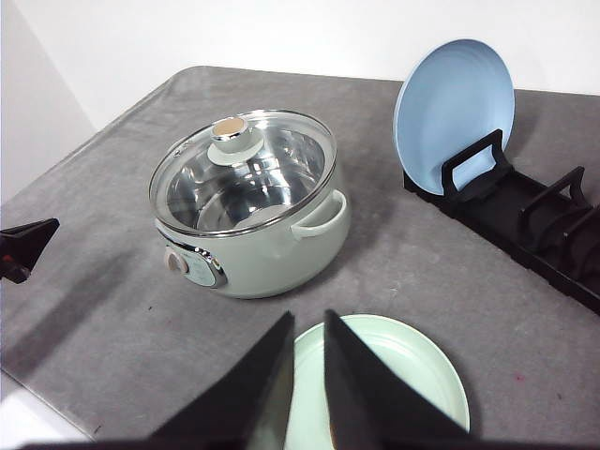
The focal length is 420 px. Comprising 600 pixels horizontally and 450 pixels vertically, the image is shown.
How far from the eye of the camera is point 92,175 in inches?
33.11

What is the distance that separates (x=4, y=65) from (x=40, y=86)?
12.9 centimetres

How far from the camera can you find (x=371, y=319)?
0.474m

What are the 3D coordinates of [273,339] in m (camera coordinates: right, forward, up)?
(-0.008, 0.093, -0.025)

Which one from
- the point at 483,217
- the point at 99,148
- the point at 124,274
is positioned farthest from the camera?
the point at 99,148

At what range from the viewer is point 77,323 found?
0.583 metres

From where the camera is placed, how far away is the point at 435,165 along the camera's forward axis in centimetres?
59.0

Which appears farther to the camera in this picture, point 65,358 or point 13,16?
point 13,16

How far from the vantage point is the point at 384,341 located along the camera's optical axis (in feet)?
1.520

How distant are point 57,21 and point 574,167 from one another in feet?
4.769

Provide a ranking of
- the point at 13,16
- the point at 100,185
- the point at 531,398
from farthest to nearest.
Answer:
the point at 13,16 → the point at 100,185 → the point at 531,398

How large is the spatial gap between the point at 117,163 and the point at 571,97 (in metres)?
0.841

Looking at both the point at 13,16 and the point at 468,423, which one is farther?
the point at 13,16

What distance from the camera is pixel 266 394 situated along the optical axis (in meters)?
0.072

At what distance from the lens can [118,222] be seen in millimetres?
719

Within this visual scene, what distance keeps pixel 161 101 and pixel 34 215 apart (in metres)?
0.392

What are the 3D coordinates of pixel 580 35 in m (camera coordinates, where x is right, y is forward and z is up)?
(0.424, 0.659, 0.293)

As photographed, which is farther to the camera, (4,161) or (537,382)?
(4,161)

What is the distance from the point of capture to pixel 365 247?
577mm

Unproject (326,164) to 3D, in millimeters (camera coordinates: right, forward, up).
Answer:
(22, 512, 72)

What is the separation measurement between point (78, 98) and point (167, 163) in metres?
1.273

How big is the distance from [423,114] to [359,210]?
161 millimetres

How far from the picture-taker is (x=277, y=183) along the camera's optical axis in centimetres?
61.9
